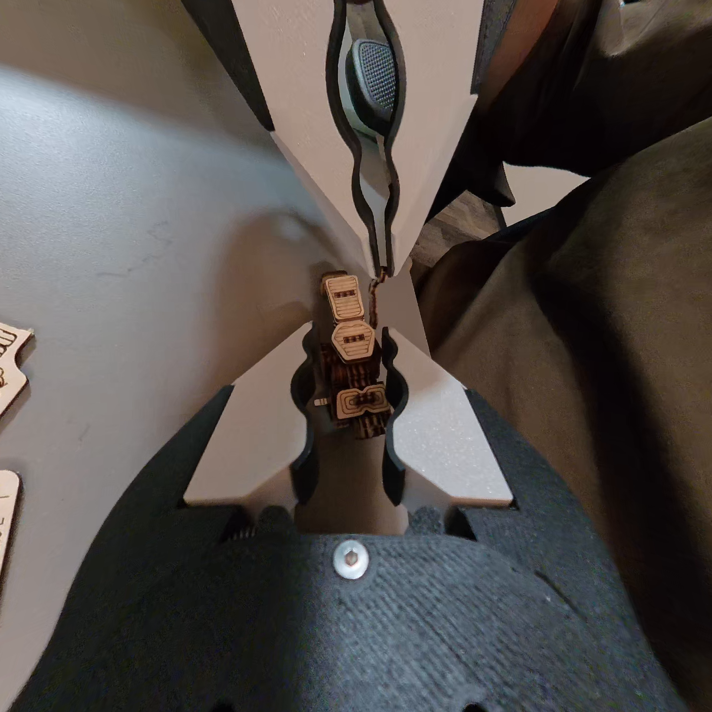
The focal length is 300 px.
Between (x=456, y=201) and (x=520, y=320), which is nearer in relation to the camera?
(x=520, y=320)

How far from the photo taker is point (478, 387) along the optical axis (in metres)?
0.231

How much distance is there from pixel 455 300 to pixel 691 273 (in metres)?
0.160

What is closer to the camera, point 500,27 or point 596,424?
point 500,27

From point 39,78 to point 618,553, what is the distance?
0.377 m

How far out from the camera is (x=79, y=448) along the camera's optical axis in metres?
0.094

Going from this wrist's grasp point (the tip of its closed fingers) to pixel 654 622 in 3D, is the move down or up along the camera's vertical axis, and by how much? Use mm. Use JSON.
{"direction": "down", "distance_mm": 173}

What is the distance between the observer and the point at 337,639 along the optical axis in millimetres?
42

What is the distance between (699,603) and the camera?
0.160m

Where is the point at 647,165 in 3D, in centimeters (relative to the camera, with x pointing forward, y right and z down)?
(19.9, 19.4, -12.7)

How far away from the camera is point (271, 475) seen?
6.8 cm

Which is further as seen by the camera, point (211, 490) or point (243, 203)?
point (243, 203)

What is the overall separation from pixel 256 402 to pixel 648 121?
1.132ft

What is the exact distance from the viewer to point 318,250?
179 millimetres

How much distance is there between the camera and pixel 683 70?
0.202 m

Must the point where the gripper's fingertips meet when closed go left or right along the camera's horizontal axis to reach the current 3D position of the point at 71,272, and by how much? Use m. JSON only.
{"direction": "left", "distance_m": 0.100}

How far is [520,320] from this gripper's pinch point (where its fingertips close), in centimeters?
17.3

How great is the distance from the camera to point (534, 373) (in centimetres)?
22.8

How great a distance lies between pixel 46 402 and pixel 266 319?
81 millimetres

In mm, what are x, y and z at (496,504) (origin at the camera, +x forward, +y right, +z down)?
(63, 30, 31)

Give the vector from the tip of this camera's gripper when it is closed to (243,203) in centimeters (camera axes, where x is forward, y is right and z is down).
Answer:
(0.4, -5.9, -6.5)

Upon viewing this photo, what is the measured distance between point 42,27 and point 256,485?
7.87 inches

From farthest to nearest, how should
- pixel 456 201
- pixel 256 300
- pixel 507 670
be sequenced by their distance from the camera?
pixel 456 201, pixel 256 300, pixel 507 670

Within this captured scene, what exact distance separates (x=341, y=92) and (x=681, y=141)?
236 millimetres

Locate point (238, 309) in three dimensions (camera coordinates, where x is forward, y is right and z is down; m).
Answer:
(0.138, -0.055, -0.022)

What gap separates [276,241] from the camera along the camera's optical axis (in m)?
0.162

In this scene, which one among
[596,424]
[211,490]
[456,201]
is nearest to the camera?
[211,490]
